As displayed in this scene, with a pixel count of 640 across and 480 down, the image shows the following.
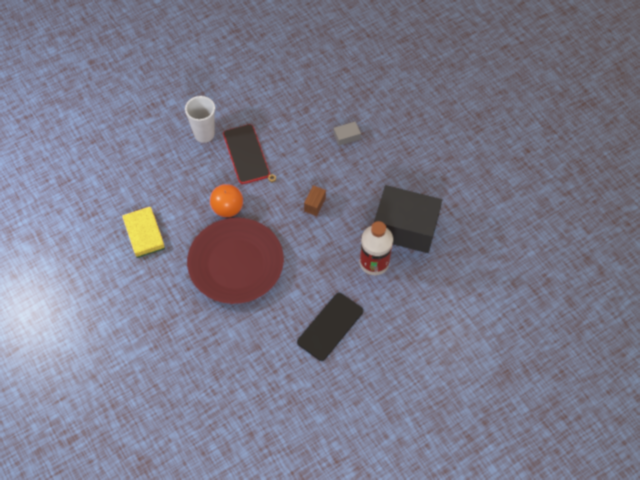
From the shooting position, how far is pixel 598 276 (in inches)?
83.35

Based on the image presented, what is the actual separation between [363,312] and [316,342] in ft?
0.402

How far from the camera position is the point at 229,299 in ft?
6.771

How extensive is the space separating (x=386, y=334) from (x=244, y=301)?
30.4cm

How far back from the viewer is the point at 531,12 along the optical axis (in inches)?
97.08

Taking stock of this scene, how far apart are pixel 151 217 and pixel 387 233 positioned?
0.524 m

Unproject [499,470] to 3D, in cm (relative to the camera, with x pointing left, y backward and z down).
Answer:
(-35.0, -191.5, 44.9)

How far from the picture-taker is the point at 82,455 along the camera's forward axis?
6.309 feet

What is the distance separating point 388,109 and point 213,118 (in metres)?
0.418

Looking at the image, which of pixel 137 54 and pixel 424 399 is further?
pixel 137 54

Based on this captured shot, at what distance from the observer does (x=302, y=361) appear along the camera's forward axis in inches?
79.50

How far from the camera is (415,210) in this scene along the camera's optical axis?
82.65 inches

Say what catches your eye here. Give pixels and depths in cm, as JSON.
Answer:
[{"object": "bottle", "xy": [376, 249], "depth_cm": 201.8}, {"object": "phone", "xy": [246, 154], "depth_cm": 224.8}]

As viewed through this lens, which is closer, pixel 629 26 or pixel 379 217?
pixel 379 217

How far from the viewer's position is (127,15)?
8.040ft

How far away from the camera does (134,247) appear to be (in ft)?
6.930

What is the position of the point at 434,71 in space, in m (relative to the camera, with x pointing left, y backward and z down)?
(-0.277, -2.375, -0.407)

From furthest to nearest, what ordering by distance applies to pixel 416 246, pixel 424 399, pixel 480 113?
pixel 480 113 > pixel 416 246 > pixel 424 399
